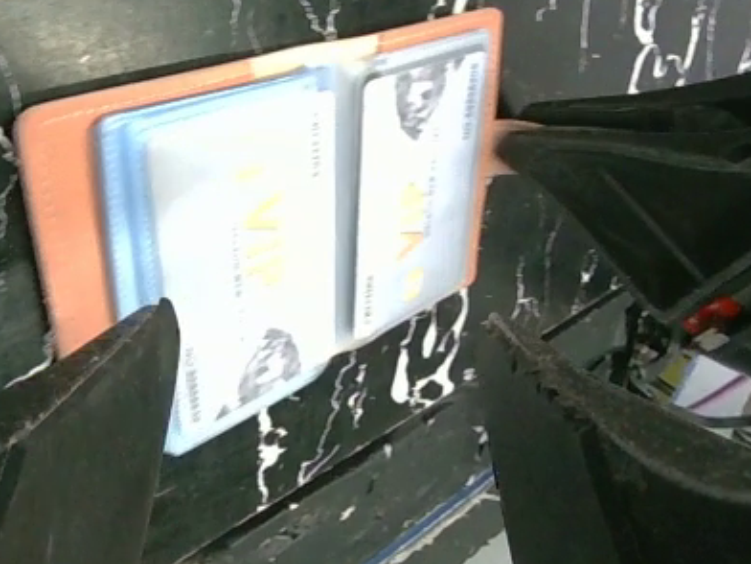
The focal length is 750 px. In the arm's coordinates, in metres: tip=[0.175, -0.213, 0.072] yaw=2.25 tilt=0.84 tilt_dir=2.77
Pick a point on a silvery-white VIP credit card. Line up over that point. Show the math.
Silvery-white VIP credit card: at (420, 123)
Going straight down, the gripper lands at: (190, 237)
Offset right in the picture ≈ 0.082 m
Offset up in the picture ≈ 0.009 m
Picture right, in the arm's axes = (cos(yaw), sin(yaw)) = (cos(2.25), sin(2.25)) = (-0.628, 0.778)
Picture up, in the arm's axes = (-sin(yaw), cos(yaw)) = (-0.778, -0.628)
Move = offset right · picture right + offset up · picture up = 0.082 · (-0.628, 0.778) + 0.009 · (-0.778, -0.628) = (-0.058, 0.058) m
Target = tip + move = (0.175, -0.213) + (-0.058, 0.058) = (0.117, -0.155) m
Distance to move = √((-0.058)² + 0.058²) = 0.082 m
Already lined up (within 0.02 m)? 0.082 ≥ 0.02, so no
